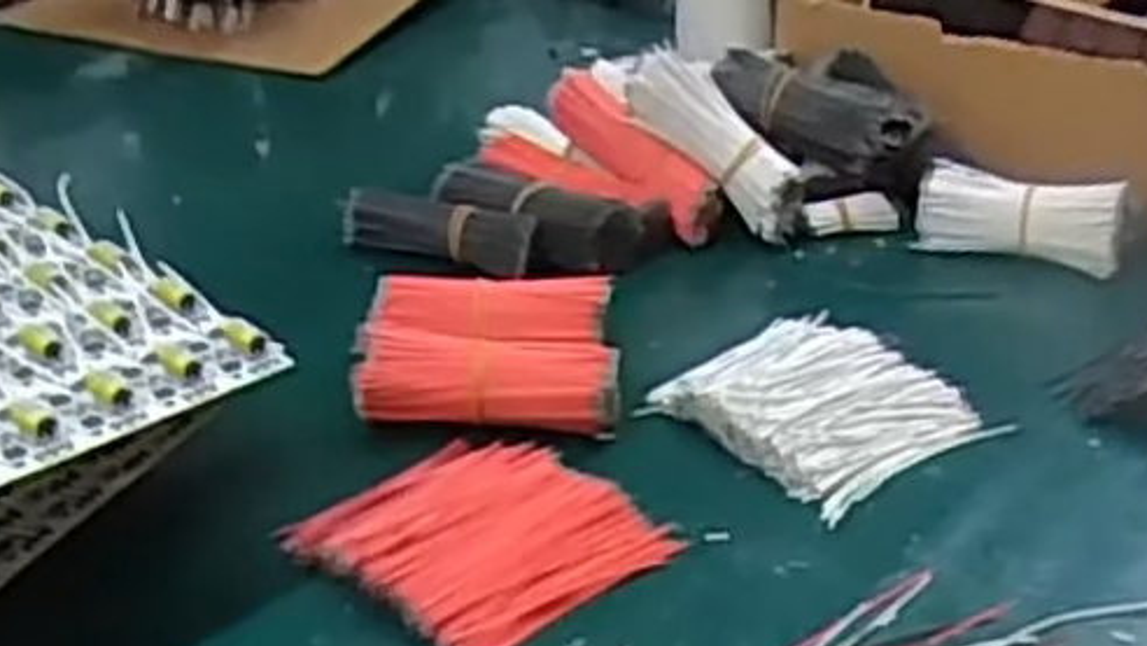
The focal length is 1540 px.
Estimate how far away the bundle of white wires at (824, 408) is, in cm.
56.7
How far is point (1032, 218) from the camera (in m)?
0.662
